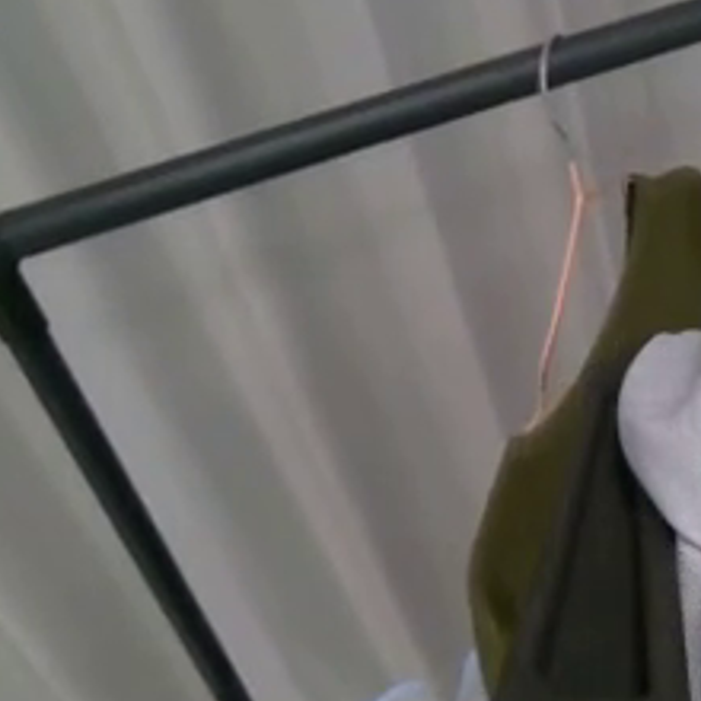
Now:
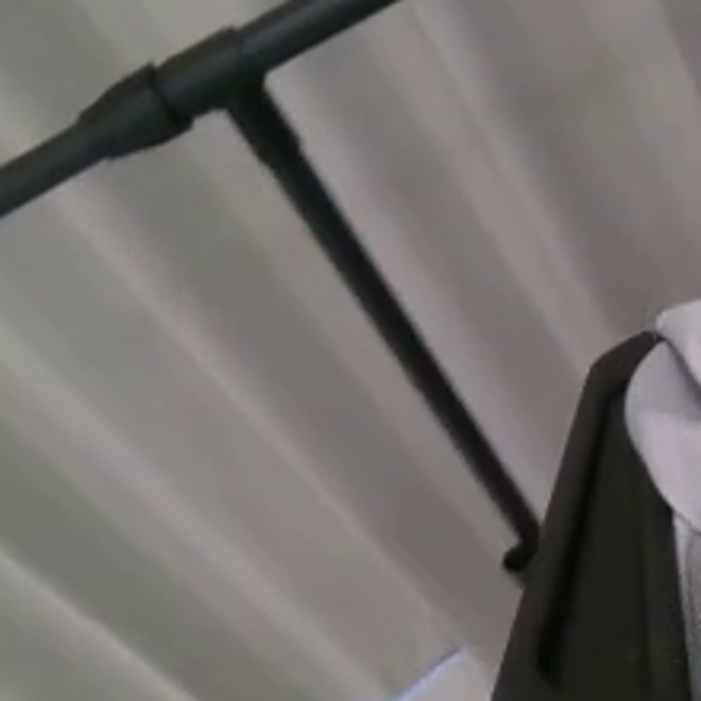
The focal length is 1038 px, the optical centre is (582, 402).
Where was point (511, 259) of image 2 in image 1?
[249, 402]
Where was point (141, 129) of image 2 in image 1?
out of view
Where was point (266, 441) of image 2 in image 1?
out of view
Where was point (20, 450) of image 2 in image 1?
out of view
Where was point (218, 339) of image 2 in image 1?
out of view
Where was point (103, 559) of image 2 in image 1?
out of view
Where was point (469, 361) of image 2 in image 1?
[193, 499]
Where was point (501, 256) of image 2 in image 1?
[240, 398]
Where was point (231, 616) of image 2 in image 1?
out of view
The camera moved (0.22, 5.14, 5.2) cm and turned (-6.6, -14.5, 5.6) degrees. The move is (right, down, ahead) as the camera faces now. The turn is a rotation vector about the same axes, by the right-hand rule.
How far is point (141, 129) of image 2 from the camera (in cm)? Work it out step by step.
Match in image 1: out of view, so can't triangulate
Estimated depth ≈ 50.7 cm
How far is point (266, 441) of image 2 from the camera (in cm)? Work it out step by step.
Match in image 1: out of view, so can't triangulate
Estimated depth ≈ 136.8 cm
